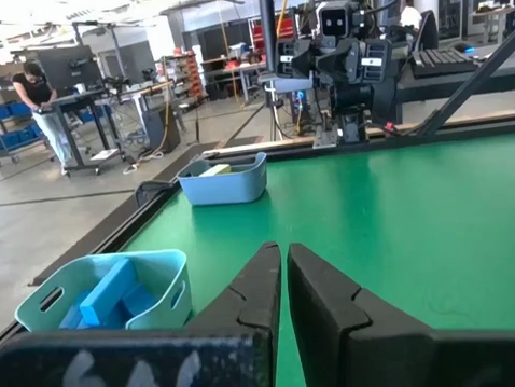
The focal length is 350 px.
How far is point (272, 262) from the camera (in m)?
0.089
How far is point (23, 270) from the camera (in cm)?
216.2
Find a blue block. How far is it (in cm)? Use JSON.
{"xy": [115, 284], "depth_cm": 34.1}
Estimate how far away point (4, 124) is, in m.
4.860
